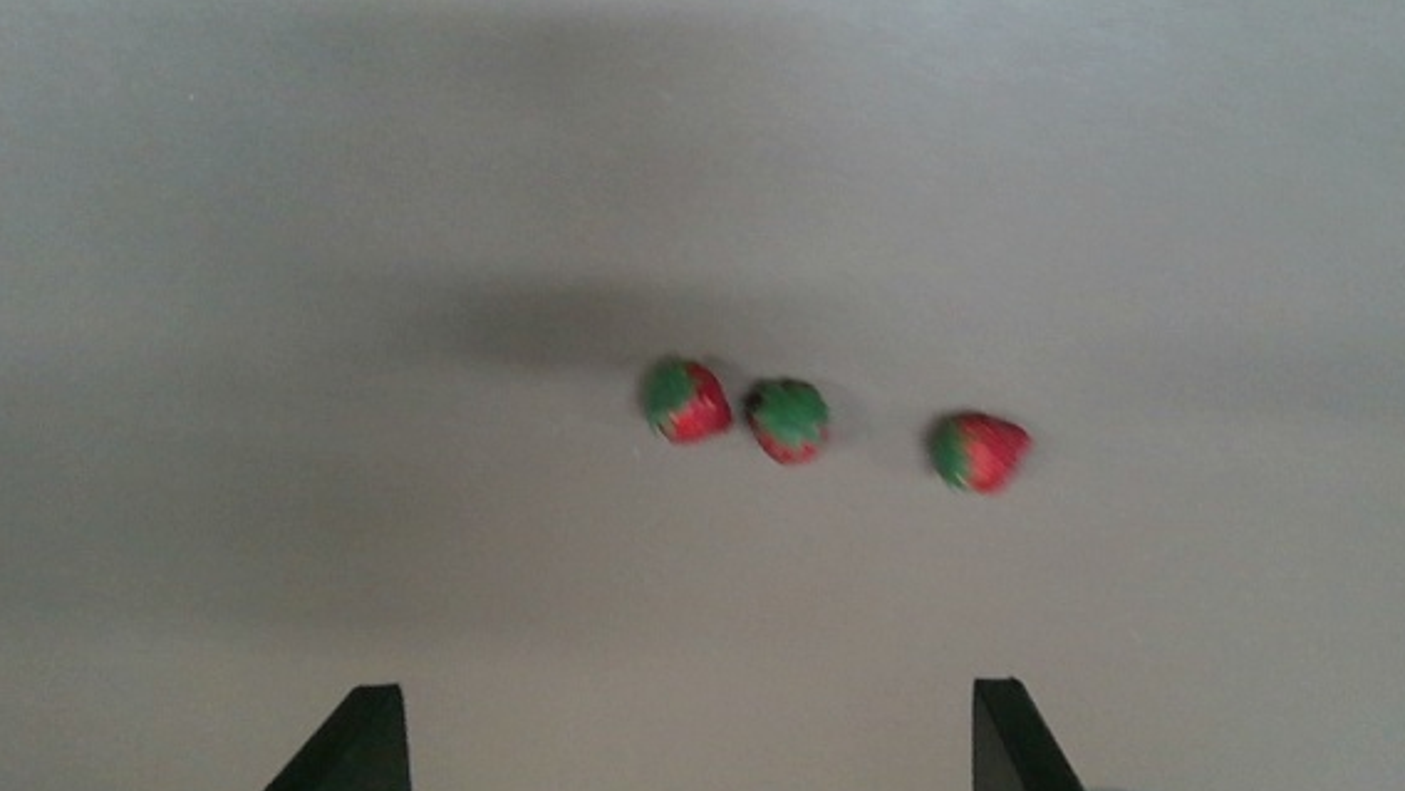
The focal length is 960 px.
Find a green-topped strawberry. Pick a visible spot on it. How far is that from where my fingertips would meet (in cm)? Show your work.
Where the fingertips would meet: pixel (691, 697), depth ≈ 16.4 cm
Green-topped strawberry: pixel (789, 417), depth ≈ 37.3 cm
Ahead = object depth − fingertip depth = 37.3 − 16.4 = 20.9 cm
Right of the fingertips ≈ 2.4 cm
Down from the fingertips ≈ -3.3 cm
Straight-line distance = √(ahead² + right² + down²) = √(20.9² + 2.4² + (-3.3)²) = 21.3 cm
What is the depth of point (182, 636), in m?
0.439
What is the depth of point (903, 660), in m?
0.439
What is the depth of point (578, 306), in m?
0.381
